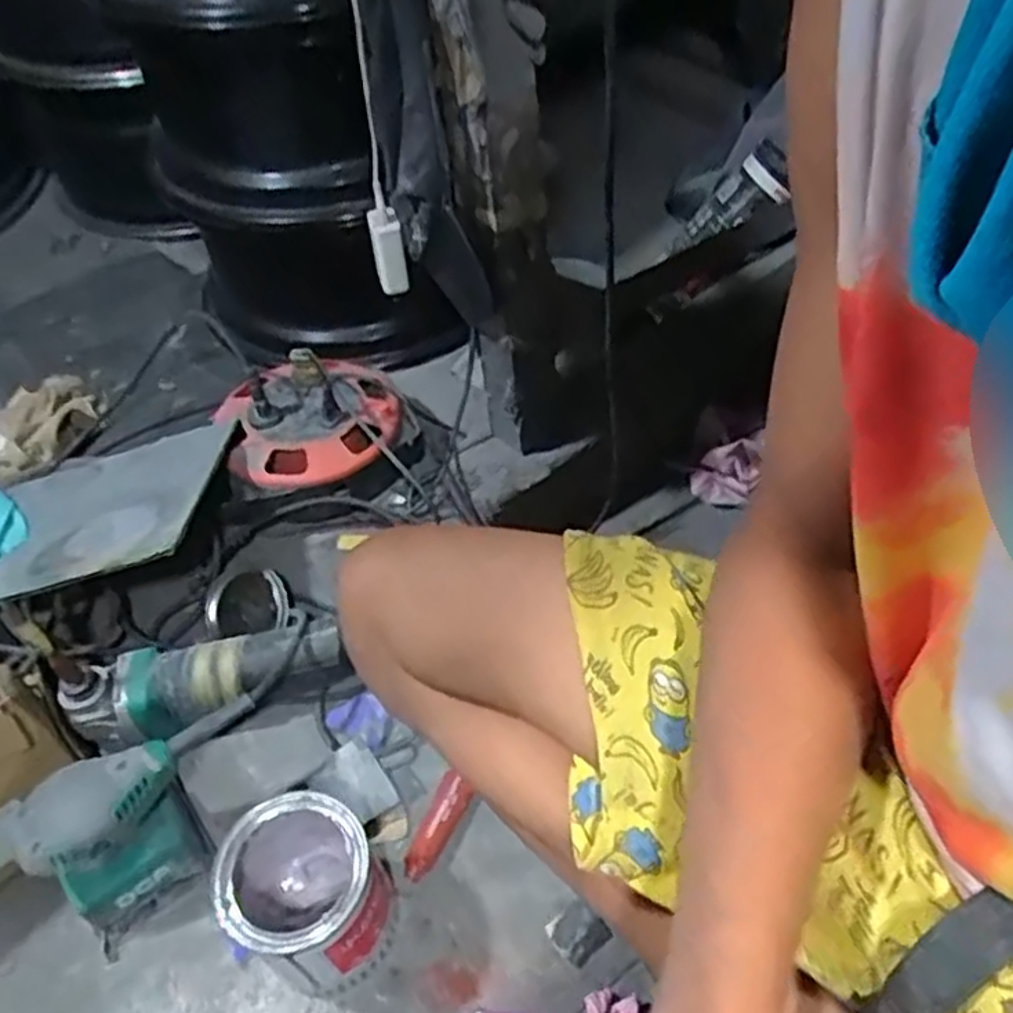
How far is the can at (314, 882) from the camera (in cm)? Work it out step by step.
Endpoints: (310, 790), (310, 996)
Real size ~ 15.1 cm
Size in pixels = 996 - 790 = 206 px
Focal length ~ 860 px
Depth = focal length * real size / size in pixels = 860 * 15.1 / 206 = 63.0 cm
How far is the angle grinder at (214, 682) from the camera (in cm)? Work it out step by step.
Endpoints: (64, 714), (342, 645)
Real size ~ 26.0 cm
Size in pixels = sqrt((342 - 64)**2 + (714 - 645)**2) = 286 px
Depth = focal length * real size / size in pixels = 860 * 26.0 / 286 = 78.2 cm
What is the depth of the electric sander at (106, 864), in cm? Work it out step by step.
Endpoints: (29, 876), (167, 743)
Real size ~ 15.0 cm
Size in pixels = sqrt((167 - 29)**2 + (876 - 743)**2) = 192 px
Depth = focal length * real size / size in pixels = 860 * 15.0 / 192 = 67.2 cm
